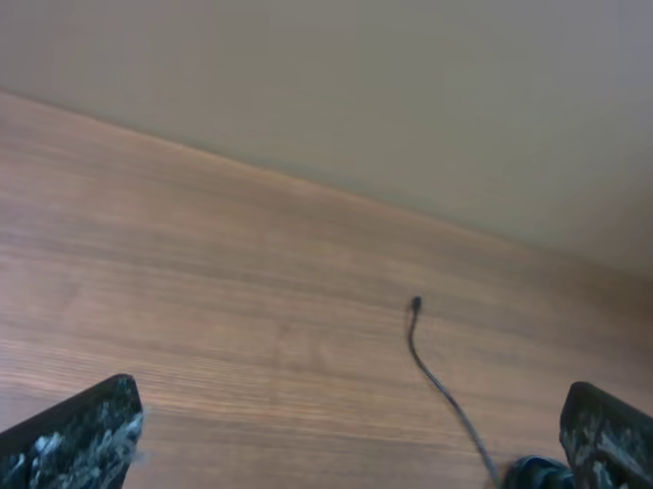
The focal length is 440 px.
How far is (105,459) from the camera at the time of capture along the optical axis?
0.283 feet

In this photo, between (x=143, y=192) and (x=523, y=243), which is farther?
(x=523, y=243)

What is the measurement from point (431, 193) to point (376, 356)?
1.106 ft

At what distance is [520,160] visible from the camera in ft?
2.100

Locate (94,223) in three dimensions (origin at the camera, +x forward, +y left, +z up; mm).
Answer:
(421, 213, 20)

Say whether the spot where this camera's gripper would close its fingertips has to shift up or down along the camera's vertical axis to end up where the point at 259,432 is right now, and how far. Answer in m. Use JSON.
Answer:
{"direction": "down", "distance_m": 0.098}

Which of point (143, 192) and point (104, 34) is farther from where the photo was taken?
point (104, 34)

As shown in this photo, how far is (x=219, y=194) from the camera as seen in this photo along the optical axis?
0.529m

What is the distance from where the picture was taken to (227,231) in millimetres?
480

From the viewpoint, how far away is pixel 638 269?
2.594 feet

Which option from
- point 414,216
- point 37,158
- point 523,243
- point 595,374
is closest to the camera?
point 37,158

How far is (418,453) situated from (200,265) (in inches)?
9.97

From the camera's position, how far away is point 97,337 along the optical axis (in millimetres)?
330

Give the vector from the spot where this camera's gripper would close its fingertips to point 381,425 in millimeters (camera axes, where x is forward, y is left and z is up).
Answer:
(256, -39, -112)

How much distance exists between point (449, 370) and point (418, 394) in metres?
0.055

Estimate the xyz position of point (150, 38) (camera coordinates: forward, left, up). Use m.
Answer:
(0.522, 0.202, 0.238)

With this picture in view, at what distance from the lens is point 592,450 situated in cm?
8.1

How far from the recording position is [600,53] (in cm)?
54.9

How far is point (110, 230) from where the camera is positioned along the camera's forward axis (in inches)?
16.56

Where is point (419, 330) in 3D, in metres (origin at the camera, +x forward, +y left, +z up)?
(0.460, -0.099, -0.091)

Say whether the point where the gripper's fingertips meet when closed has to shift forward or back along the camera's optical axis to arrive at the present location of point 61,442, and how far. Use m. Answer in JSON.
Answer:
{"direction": "back", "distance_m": 0.021}

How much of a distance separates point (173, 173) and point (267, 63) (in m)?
0.175

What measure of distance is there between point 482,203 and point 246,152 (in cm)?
36.6

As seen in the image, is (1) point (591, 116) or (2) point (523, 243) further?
(2) point (523, 243)

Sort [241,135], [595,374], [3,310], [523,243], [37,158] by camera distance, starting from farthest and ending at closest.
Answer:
[523,243] > [241,135] > [595,374] > [37,158] > [3,310]

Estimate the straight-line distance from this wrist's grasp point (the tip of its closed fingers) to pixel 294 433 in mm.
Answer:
250

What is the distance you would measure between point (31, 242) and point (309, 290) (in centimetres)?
24.2
